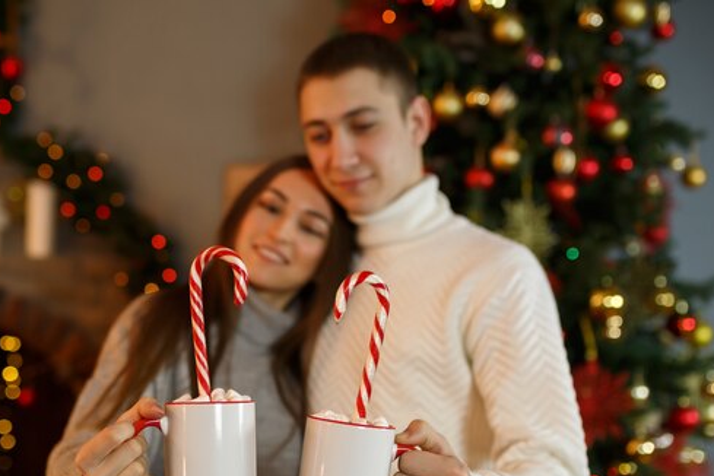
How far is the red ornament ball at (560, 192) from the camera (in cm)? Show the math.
Edge pixels: (547, 190), (577, 190)
Physical span ≈ 7.5 cm
Span in pixels = 577 − 547 = 30 px
Focal length ≈ 820 px
Distance = focal length × physical span ÷ span in pixels = 820 × 7.5 ÷ 30 = 205.0 cm
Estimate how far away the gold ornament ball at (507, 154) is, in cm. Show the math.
Edge pixels: (489, 156), (521, 156)
Physical span ≈ 7.8 cm
Span in pixels = 521 − 489 = 32 px
Distance = focal length × physical span ÷ span in pixels = 820 × 7.8 ÷ 32 = 199.9 cm
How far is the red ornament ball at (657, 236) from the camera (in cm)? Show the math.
Edge pixels: (644, 235), (669, 235)
Physical span ≈ 6.8 cm
Span in pixels = 669 − 644 = 25 px
Distance = focal length × physical span ÷ span in pixels = 820 × 6.8 ÷ 25 = 223.0 cm
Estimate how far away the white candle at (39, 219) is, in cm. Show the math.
Edge pixels: (41, 180), (38, 259)
Physical span ≈ 25.6 cm
Span in pixels = √((41 − 38)² + (259 − 180)²) = 79 px
Distance = focal length × physical span ÷ span in pixels = 820 × 25.6 ÷ 79 = 265.7 cm
